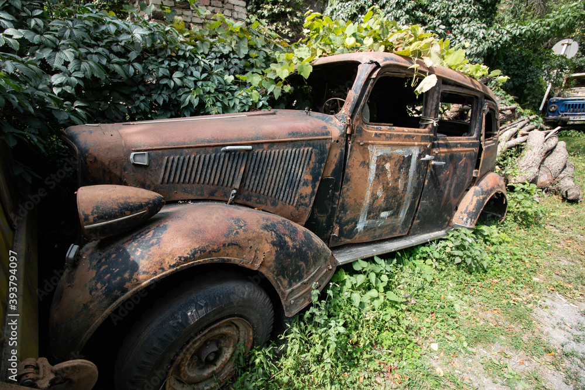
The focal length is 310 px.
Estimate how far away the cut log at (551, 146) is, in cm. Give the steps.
Edges: (556, 135), (544, 156)
Actual size ~ 49.3 cm
Apparent size = sqrt((556 - 544)**2 + (156 - 135)**2) = 24 px
Distance = focal length * actual size / apparent size = 310 * 49.3 / 24 = 636.8 cm
